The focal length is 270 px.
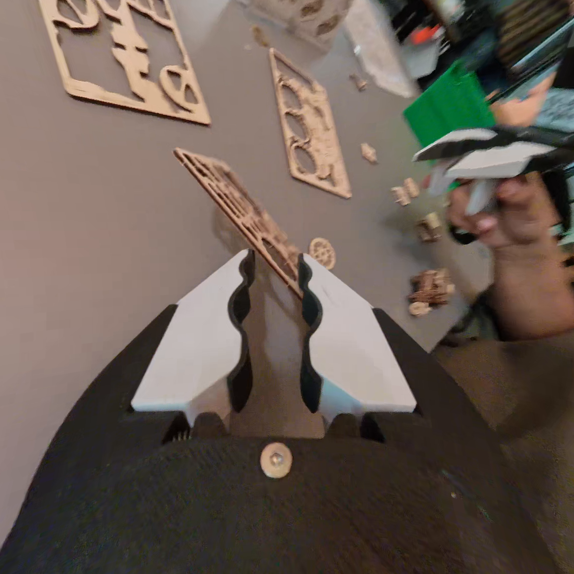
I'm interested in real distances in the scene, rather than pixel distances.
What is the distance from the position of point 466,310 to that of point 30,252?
505mm

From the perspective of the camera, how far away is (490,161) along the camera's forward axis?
0.209 metres

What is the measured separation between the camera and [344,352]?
0.078 metres

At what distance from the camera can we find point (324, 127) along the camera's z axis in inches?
12.56

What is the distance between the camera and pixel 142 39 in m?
0.182

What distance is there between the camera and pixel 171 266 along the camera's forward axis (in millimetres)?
158

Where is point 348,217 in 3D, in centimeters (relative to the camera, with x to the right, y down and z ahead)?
(6.9, -7.8, 29.7)

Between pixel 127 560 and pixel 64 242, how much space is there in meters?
0.138

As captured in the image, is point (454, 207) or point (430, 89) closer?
point (454, 207)

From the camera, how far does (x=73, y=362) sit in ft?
0.389

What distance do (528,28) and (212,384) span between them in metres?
3.461

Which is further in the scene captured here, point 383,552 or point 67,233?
point 67,233

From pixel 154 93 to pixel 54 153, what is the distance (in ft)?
0.273

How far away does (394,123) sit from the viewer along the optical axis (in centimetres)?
48.4

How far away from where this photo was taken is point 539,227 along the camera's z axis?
11.28 inches

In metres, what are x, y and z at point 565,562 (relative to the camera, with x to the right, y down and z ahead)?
(0.160, 0.158, 0.162)

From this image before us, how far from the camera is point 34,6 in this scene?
5.76 inches

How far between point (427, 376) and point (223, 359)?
0.055m

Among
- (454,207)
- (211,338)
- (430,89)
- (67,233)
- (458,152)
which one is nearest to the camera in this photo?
(211,338)

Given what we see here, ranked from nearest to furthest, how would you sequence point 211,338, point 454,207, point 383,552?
1. point 383,552
2. point 211,338
3. point 454,207

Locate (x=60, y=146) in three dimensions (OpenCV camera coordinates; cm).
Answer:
(-12.1, -7.5, 13.7)
